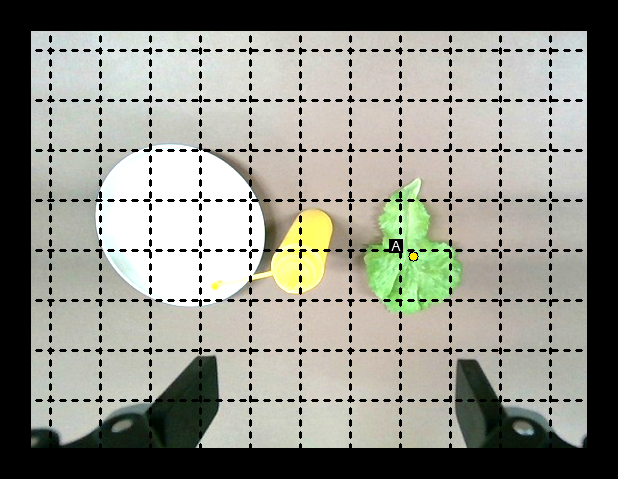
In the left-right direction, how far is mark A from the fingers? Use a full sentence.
The side-to-side move that centers the gripper on mark A is 2.8 inches to the right.
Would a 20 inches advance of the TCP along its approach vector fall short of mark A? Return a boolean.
False
